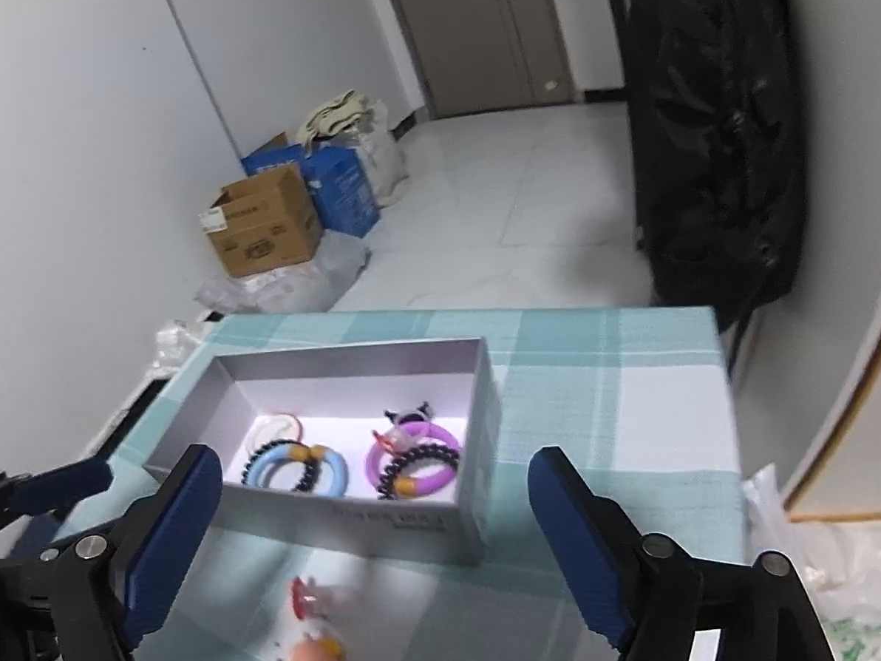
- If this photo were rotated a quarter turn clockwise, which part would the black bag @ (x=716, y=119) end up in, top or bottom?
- Bottom
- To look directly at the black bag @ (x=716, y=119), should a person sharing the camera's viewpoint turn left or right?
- Right
